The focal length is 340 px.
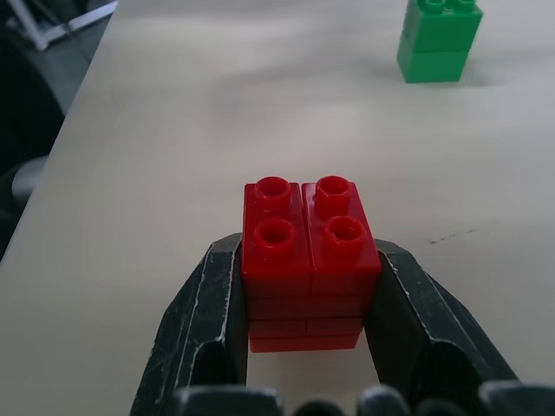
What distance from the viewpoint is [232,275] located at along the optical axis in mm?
69

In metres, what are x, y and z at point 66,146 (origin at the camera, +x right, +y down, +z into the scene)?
(-0.111, -0.033, 0.182)

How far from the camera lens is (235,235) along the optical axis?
0.086 m

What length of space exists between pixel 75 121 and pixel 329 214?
177 millimetres

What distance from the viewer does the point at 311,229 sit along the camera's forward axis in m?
0.080

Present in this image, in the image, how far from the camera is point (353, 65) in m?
0.212

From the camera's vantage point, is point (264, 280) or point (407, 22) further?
point (407, 22)

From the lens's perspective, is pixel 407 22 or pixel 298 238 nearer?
pixel 298 238

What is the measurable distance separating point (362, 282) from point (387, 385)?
2.1 cm

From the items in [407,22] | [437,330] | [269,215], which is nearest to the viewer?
[437,330]

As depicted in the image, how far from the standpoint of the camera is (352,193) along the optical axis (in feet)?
0.287

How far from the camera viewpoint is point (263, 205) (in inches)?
3.31

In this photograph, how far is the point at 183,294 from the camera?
66 mm

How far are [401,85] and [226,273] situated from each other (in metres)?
0.173

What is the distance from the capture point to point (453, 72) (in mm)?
191

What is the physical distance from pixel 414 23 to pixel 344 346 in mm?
173

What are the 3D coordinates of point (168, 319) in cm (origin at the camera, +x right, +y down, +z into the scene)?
(-1.9, 2.0, 6.2)

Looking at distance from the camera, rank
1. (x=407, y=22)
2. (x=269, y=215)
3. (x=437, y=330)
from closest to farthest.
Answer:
(x=437, y=330) < (x=269, y=215) < (x=407, y=22)

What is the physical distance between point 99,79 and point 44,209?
113 millimetres

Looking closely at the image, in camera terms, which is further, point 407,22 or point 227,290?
point 407,22

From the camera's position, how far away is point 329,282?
2.89 inches

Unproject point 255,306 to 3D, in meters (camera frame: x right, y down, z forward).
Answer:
(-0.004, 0.022, 0.078)
